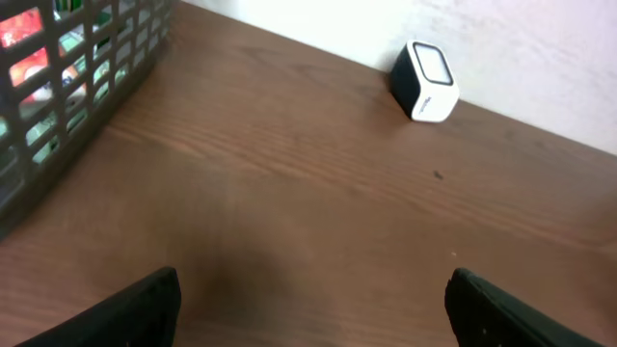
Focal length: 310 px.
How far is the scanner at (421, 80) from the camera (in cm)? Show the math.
True size ≈ 13.9 cm
Edges: (401, 51), (447, 117)
Size in pixels = sqrt((447 - 401)^2 + (117 - 51)^2) = 80 px
Distance = focal length * true size / size in pixels = 310 * 13.9 / 80 = 53.9 cm
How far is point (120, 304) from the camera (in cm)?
7.1
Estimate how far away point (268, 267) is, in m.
0.269
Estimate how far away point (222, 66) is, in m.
0.445
